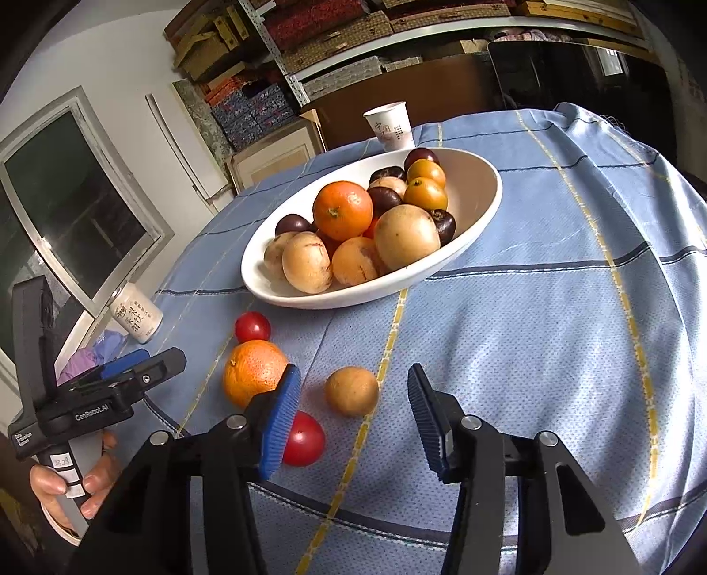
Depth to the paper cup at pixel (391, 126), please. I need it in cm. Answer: 36.8
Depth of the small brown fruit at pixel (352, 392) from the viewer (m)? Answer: 0.132
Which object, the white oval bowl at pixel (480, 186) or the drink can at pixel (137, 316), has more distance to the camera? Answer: drink can
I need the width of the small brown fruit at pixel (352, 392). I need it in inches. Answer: 1.1
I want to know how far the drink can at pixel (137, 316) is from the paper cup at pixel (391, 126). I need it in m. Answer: 0.490
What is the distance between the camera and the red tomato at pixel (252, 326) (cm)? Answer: 19.8
